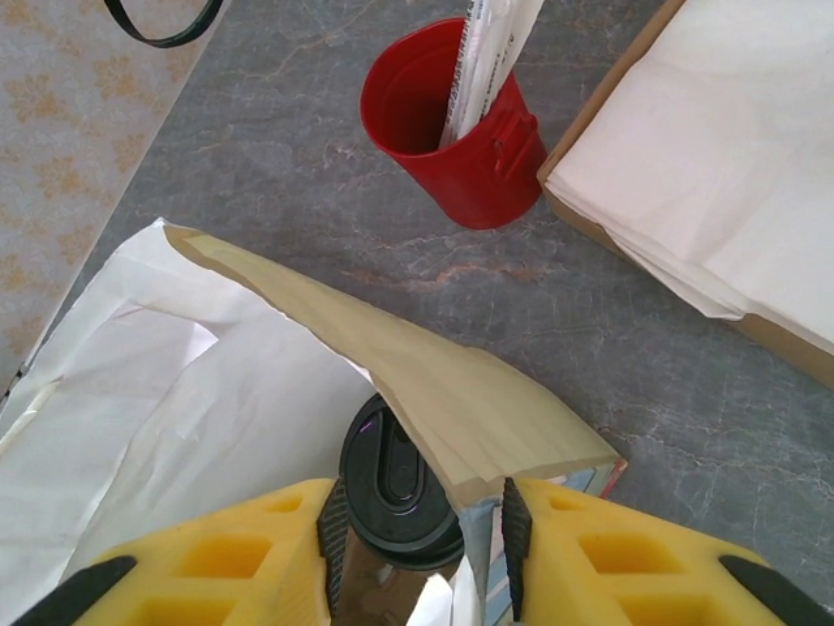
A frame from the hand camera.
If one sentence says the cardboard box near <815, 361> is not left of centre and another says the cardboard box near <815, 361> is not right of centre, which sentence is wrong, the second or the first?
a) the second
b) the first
a
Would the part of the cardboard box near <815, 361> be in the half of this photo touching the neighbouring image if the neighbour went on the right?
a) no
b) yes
b
